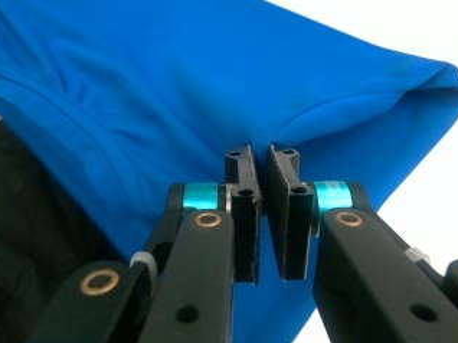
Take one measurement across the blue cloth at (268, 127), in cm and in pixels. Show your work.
Physical size ≈ 25.2 cm
Edge pixels: (10, 127), (448, 127)
Apparent size = 448 - 10 = 438 px
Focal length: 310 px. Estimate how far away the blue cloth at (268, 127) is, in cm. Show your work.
Depth = focal length * physical size / apparent size = 310 * 25.2 / 438 = 17.8 cm
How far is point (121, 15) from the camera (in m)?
0.193
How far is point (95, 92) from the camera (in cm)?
17.7
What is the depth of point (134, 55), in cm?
17.8
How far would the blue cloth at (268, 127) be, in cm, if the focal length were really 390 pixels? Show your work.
Depth = focal length * physical size / apparent size = 390 * 25.2 / 438 = 22.4 cm
